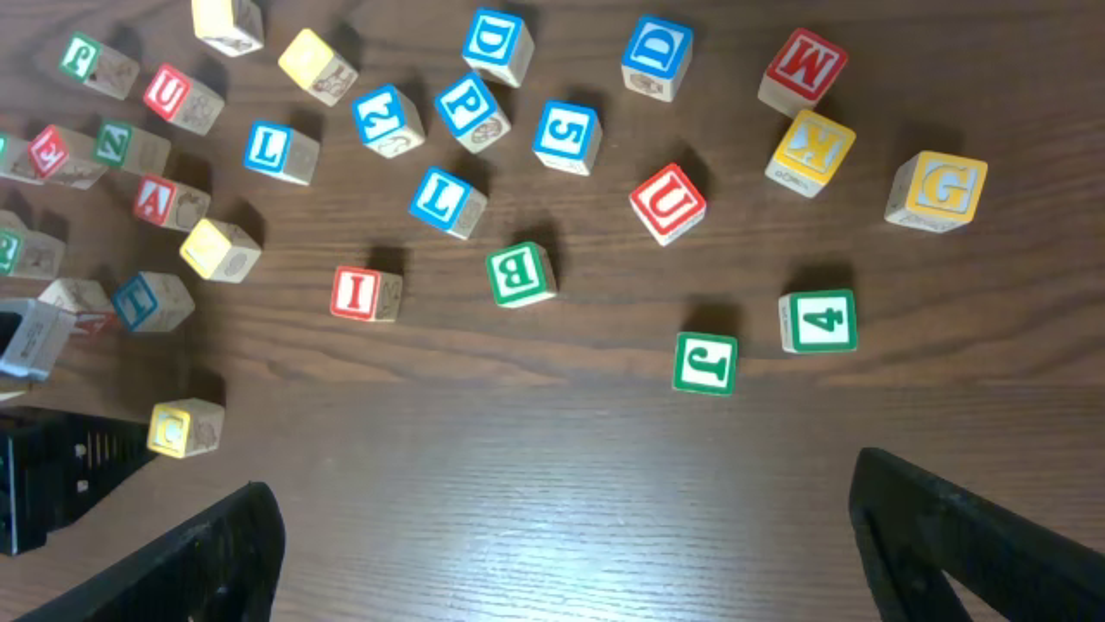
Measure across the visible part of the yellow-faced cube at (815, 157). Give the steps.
Real size ~ 3.1 cm
Edges: (783, 138), (837, 170)
Size in pixels = sqrt((837 - 783)**2 + (170 - 138)**2) = 63 px
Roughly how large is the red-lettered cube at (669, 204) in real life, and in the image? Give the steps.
Real size ~ 3.2 cm
Edges: (644, 224), (693, 186)
Size in pixels = sqrt((693 - 644)**2 + (224 - 186)**2) = 62 px
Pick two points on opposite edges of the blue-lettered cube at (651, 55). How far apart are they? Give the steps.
Real size ~ 3.4 cm
Edges: (627, 47), (685, 68)
Size in pixels = sqrt((685 - 627)**2 + (68 - 47)**2) = 62 px
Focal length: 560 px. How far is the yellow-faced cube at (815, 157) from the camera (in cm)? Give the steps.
Distance from the camera = focal length * real size / size in pixels = 560 * 3.1 / 63 = 27.6 cm
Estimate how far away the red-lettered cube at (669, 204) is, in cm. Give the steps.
Distance from the camera = focal length * real size / size in pixels = 560 * 3.2 / 62 = 28.9 cm
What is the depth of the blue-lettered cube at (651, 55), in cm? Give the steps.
Distance from the camera = focal length * real size / size in pixels = 560 * 3.4 / 62 = 30.7 cm
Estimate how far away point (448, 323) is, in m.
0.353
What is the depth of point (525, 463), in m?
0.338
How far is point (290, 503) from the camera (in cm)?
37.3
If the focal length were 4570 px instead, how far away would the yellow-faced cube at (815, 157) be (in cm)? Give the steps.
Distance from the camera = focal length * real size / size in pixels = 4570 * 3.1 / 63 = 224.9 cm
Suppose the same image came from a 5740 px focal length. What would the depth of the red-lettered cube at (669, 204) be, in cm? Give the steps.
Distance from the camera = focal length * real size / size in pixels = 5740 * 3.2 / 62 = 296.3 cm
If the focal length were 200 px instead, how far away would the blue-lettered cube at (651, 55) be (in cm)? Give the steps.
Distance from the camera = focal length * real size / size in pixels = 200 * 3.4 / 62 = 11.0 cm
